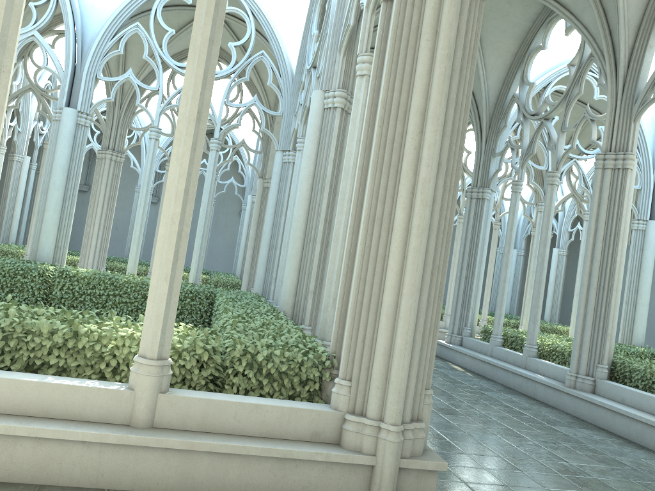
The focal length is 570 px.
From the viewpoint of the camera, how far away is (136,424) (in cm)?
372

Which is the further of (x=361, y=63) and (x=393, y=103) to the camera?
(x=361, y=63)

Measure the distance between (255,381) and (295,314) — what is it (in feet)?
11.5

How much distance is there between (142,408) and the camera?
3.72 metres

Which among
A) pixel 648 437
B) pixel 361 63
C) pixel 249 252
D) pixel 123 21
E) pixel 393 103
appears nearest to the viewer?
pixel 393 103

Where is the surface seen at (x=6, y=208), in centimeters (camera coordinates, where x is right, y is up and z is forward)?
(-1107, 129, 1957)

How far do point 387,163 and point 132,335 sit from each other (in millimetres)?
2263

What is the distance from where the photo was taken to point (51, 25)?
16.0 meters

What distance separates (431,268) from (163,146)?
73.6ft

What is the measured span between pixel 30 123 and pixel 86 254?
7.41 m

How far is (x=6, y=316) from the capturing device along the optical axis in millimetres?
4296

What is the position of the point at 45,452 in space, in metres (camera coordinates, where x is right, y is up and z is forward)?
(-1.74, -1.27, 3.49)

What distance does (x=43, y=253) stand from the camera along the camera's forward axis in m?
11.2

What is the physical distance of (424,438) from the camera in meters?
4.07

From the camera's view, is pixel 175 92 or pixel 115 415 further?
pixel 175 92

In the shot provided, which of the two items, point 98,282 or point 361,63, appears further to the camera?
point 98,282

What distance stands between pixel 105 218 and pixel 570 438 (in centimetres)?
1335

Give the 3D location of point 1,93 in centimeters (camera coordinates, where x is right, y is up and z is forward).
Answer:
(-211, 98, 367)

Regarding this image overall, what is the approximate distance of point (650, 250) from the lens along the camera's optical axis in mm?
14076

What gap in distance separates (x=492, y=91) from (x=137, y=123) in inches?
652

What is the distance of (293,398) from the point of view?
453cm

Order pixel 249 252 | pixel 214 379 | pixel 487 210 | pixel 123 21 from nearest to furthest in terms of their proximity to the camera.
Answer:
pixel 214 379, pixel 123 21, pixel 487 210, pixel 249 252

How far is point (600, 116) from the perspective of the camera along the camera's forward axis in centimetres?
963
